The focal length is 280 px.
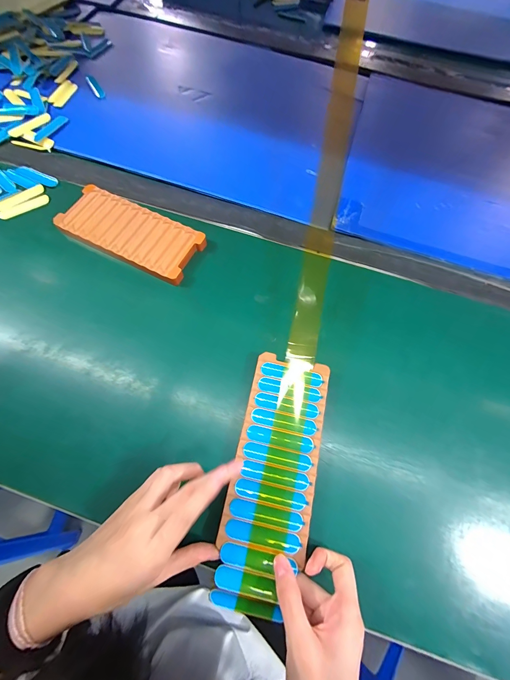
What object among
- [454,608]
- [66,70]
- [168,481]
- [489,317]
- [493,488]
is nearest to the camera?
[168,481]

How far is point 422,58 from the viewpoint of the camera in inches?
22.15

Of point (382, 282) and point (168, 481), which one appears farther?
point (382, 282)

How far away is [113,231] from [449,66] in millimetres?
724

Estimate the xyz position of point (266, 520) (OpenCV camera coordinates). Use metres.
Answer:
(0.009, 0.153, 0.240)

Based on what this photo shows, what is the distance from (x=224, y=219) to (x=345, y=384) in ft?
0.854

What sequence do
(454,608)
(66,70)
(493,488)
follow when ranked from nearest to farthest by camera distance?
(454,608)
(493,488)
(66,70)

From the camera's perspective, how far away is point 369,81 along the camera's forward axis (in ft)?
1.691

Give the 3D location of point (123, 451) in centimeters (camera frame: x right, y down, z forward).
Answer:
(-12.5, 10.6, 26.9)

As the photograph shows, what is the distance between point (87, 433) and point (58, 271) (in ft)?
0.661

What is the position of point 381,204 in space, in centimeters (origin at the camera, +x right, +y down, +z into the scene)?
(17.7, -18.9, 39.6)

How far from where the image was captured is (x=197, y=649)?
32.4cm

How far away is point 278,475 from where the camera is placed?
25.3 cm

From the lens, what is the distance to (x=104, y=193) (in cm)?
36.6

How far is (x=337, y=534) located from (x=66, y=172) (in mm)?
549

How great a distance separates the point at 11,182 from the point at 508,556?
711 millimetres

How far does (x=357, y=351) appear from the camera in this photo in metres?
0.323

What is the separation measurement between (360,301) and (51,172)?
0.459 metres

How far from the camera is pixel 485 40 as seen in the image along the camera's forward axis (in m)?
0.670

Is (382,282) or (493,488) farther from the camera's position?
(382,282)

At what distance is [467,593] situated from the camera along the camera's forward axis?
0.241 meters

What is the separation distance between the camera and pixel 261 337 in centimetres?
31.6
